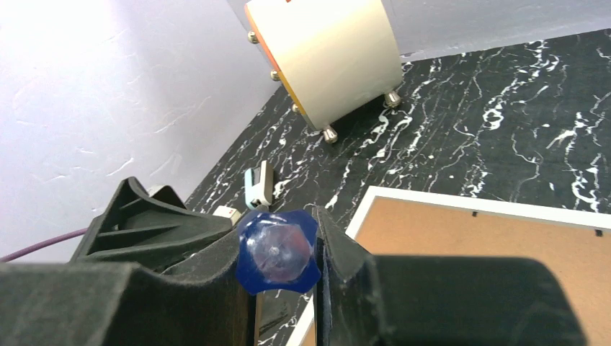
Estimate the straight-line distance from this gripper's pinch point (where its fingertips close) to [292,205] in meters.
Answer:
0.364

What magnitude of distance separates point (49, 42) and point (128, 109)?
0.160m

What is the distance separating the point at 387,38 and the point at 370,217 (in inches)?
9.99

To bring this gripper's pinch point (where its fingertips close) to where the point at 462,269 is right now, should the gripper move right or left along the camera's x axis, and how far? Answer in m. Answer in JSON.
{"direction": "right", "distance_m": 0.025}

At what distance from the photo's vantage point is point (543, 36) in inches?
19.18

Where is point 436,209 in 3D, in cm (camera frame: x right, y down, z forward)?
(15.2, 3.9, 36.4)

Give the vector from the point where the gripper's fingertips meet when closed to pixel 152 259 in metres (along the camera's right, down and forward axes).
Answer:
(-0.076, 0.028, 0.021)

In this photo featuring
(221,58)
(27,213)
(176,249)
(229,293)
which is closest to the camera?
(229,293)

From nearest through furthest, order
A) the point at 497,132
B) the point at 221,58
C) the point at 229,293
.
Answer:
the point at 229,293 → the point at 497,132 → the point at 221,58

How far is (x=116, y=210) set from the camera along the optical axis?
0.697 ft

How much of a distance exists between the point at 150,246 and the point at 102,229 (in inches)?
1.74

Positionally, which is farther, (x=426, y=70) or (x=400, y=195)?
(x=426, y=70)

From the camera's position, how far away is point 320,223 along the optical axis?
11.5 cm

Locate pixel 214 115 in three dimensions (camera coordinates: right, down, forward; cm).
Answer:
(-22.7, -15.0, 77.2)

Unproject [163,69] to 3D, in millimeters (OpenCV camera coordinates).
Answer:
(-312, -234, 680)

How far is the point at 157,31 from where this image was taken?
2.183 feet

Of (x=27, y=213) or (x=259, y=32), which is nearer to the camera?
(x=259, y=32)

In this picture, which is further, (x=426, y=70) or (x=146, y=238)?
(x=426, y=70)

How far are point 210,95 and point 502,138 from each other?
626 millimetres

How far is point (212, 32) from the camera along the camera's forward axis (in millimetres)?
757

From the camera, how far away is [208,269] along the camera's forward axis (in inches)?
2.93

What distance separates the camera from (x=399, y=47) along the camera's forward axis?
2.082ft

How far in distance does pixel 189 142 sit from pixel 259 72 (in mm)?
288

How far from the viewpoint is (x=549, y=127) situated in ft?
1.223

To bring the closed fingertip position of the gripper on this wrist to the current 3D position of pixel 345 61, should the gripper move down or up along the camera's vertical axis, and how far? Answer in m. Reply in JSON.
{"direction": "up", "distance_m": 0.183}

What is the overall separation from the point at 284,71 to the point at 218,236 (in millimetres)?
322

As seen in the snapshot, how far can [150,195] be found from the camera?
1.000 feet
